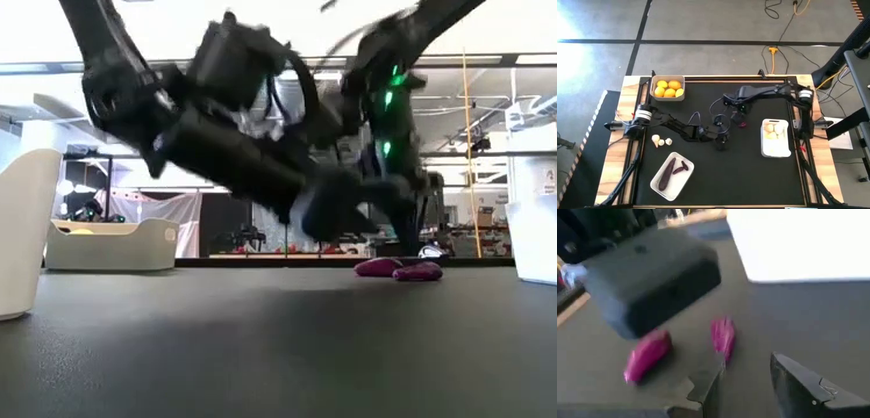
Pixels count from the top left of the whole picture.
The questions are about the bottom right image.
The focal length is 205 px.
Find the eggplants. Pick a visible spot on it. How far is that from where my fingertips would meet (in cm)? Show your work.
Where the fingertips would meet: at (748, 360), depth ≈ 11.0 cm
Eggplants: at (724, 336), depth ≈ 18.4 cm
Ahead = object depth − fingertip depth = 18.4 − 11.0 = 7.4 cm
Right of the fingertips ≈ -1.5 cm
Down from the fingertips ≈ -0.9 cm
Straight-line distance = √(ahead² + right² + down²) = √(7.4² + (-1.5)² + (-0.9)²) = 7.6 cm
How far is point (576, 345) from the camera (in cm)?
25.0
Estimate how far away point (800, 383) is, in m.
0.070
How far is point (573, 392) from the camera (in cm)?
19.5
